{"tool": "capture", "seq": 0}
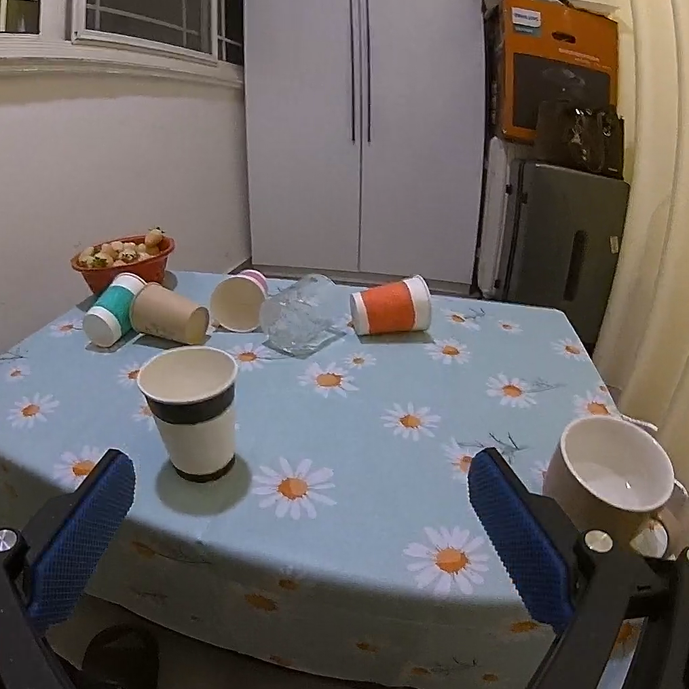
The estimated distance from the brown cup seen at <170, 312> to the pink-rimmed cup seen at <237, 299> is 89 millimeters.
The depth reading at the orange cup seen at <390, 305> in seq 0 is 497 millimeters.
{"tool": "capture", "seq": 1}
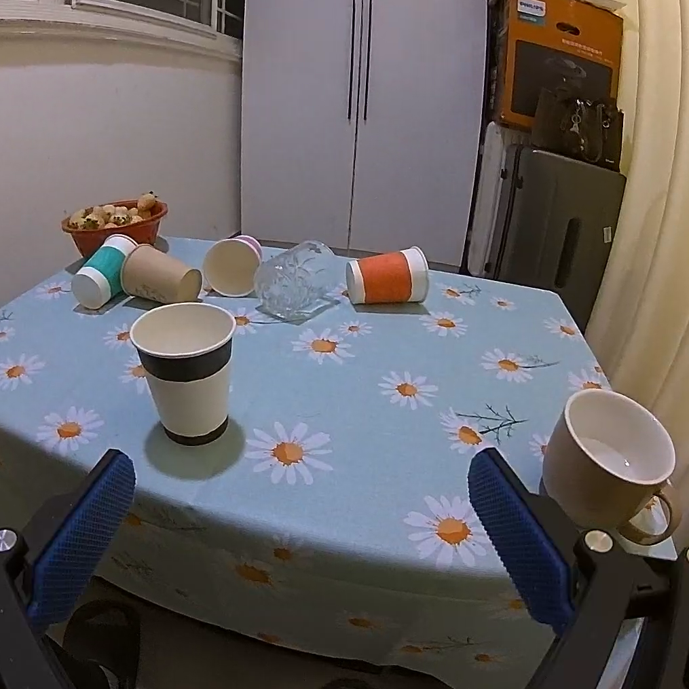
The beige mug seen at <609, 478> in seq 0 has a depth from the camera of 256 millimeters.
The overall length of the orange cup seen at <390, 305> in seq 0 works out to 98 millimeters.
